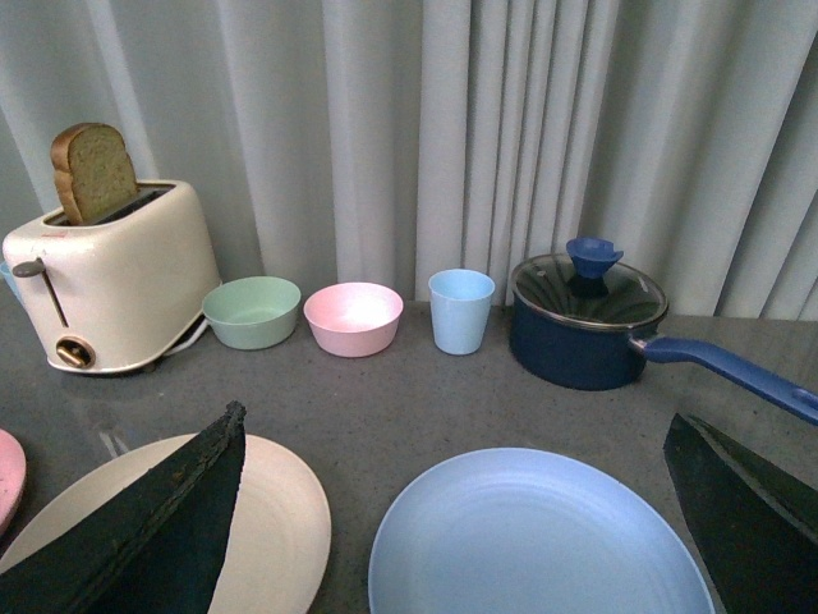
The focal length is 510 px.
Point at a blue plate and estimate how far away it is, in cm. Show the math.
Pixel: (537, 537)
Opposite edges: (377, 530), (672, 530)
Size in the image = 672 - 377 = 295 px
Real size ≈ 21.5 cm
Distance = focal length * real size / size in the image = 510 * 21.5 / 295 = 37.2 cm
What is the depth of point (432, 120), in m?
0.578
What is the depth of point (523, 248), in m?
0.662
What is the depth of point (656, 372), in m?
0.575
